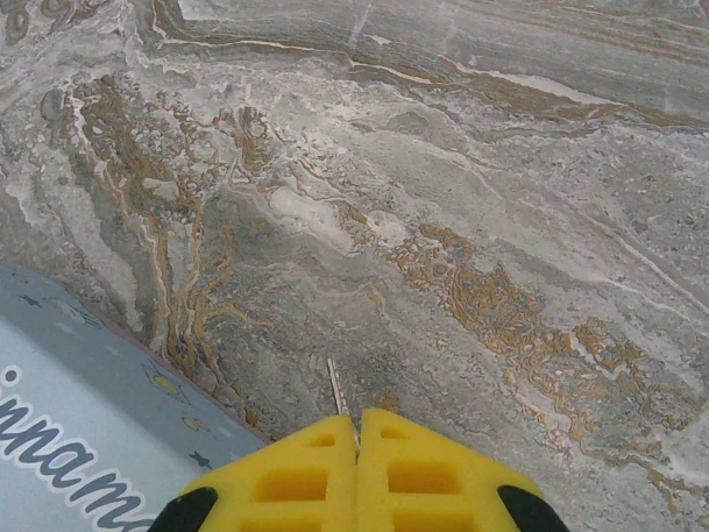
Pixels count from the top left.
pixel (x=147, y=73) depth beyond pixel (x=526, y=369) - 3.3 centimetres
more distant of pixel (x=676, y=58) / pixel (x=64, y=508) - pixel (x=676, y=58)
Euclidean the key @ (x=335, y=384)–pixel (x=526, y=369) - 7.0 centimetres
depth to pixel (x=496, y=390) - 16.4 centimetres
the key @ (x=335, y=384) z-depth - 16.3 centimetres
